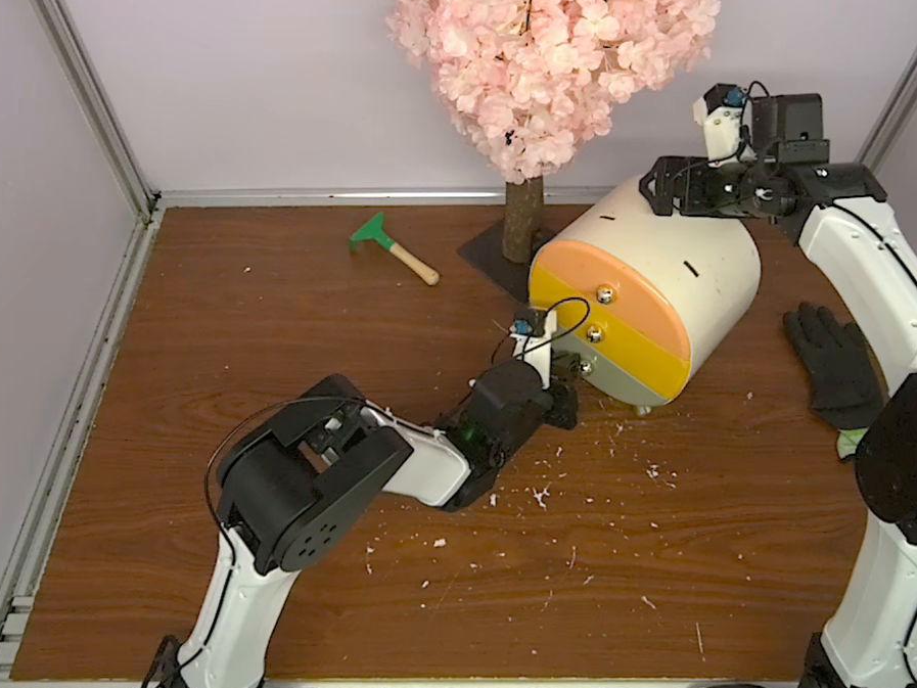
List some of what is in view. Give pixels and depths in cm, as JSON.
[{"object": "orange top drawer", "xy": [617, 284], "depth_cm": 83.9}, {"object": "green toy hammer", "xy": [376, 227], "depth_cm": 115.3}]
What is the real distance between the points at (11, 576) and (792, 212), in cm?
97.2
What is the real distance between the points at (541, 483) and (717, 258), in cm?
34.5
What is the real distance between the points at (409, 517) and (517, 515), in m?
0.130
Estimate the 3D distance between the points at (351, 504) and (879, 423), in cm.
38.5
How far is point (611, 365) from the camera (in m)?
0.921
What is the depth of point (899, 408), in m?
0.511
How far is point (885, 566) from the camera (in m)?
0.574
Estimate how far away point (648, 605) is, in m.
0.828
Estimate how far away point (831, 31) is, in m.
1.028
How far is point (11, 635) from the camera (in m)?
0.842
